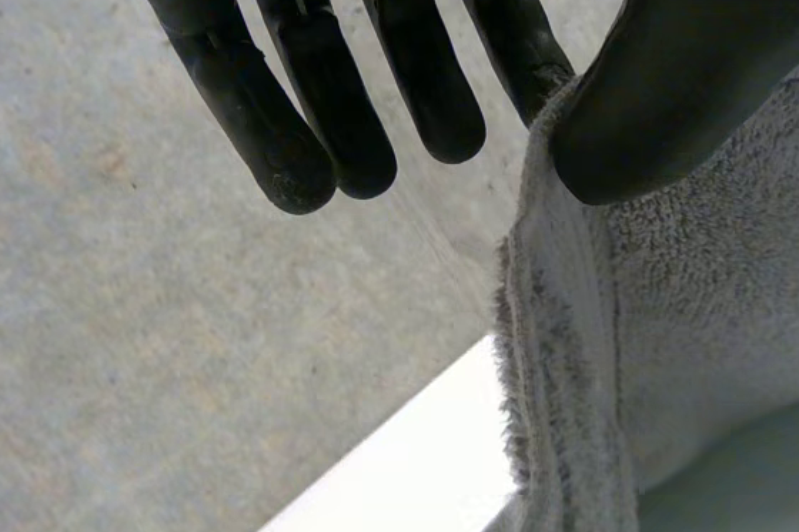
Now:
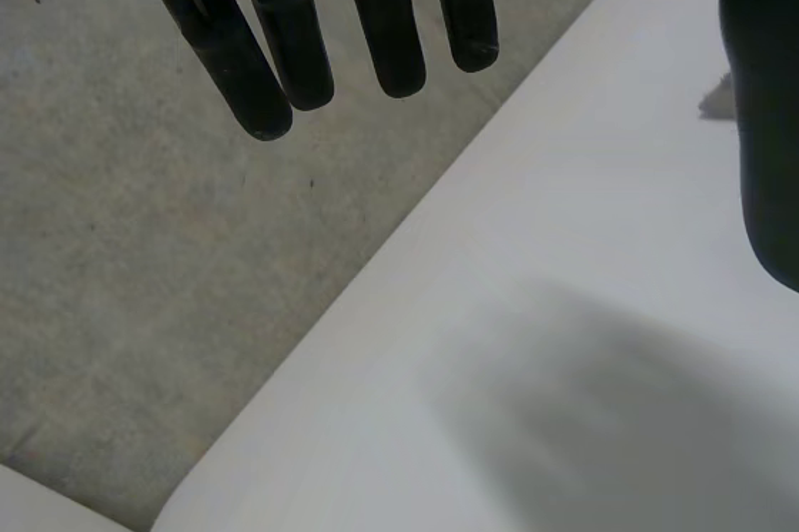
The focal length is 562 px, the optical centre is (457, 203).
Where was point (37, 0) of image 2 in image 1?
[134, 186]
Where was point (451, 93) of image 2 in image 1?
[452, 306]
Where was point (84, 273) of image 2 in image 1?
[92, 422]
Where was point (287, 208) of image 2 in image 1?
[287, 391]
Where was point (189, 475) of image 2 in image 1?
out of view
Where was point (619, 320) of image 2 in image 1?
out of view
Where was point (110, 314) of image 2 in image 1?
[101, 466]
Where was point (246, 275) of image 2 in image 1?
[233, 448]
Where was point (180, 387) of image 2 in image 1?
out of view
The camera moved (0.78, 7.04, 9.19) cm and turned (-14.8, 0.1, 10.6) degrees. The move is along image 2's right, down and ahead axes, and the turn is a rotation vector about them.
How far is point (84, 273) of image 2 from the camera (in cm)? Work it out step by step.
Same point in image 1: (92, 422)
Lens distortion: small
Without the rotation = (92, 422) rotated by (14.8, -0.1, -10.6) degrees = (148, 325)
Parallax in x = 148 − 84 = 64 px
Pixels from centre = 148 − 457 = -309 px
Depth = (focal length × move right − pixels from centre × move ahead) / parallax = (562 × 0.78 − (-309) × 9.19) / 64 = (438.36 − (-2839.71)) / 64 = 3278.07 / 64 = 51.2 cm
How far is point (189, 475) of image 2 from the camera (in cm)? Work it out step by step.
Same point in image 1: out of view, so can't triangulate
Depth by eye ≈ 54.1 cm
